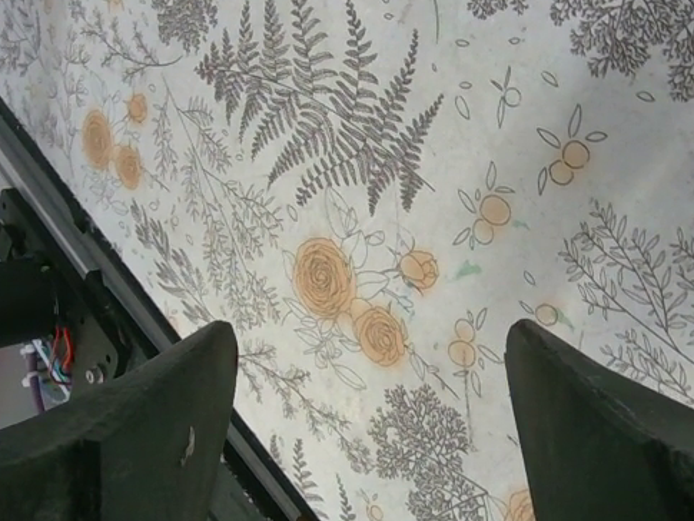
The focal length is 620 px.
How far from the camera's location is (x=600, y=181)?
20.4cm

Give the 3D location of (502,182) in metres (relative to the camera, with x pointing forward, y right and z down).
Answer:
(0.228, 0.058, -0.029)

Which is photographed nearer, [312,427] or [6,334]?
[312,427]

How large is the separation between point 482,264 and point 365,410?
0.10 metres

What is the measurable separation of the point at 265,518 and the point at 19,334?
22.8cm

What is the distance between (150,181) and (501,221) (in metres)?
0.24

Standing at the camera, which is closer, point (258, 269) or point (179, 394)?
point (179, 394)

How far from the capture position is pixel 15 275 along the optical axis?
0.45 m

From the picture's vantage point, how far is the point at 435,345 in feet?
0.85

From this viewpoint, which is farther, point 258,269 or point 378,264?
point 258,269

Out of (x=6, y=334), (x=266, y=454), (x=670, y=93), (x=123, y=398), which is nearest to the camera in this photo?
(x=123, y=398)

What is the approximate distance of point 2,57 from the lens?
496 millimetres

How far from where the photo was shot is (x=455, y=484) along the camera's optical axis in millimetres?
264

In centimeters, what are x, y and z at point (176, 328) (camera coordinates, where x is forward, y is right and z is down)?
(39.1, -10.6, 4.2)

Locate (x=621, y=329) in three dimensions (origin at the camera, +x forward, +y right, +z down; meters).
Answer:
(0.207, 0.094, 0.024)

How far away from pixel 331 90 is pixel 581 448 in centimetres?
21.4

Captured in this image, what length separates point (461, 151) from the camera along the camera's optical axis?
23.7 centimetres

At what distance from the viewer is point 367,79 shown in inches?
10.29

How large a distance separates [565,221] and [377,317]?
99 mm

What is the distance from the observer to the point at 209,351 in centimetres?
12.6

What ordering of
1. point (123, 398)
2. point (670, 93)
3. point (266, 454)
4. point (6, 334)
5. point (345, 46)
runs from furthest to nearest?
point (6, 334)
point (266, 454)
point (345, 46)
point (670, 93)
point (123, 398)

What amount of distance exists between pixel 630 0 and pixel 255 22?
0.18m

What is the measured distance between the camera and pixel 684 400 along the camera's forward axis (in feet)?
0.65
